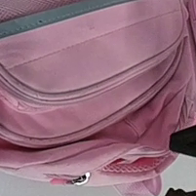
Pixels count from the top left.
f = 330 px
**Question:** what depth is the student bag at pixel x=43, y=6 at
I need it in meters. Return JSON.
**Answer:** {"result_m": 0.227}

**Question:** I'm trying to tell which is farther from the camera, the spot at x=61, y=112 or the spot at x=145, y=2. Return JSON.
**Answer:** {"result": "spot at x=145, y=2"}

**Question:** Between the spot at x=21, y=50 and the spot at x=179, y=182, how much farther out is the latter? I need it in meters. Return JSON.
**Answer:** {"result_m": 0.178}

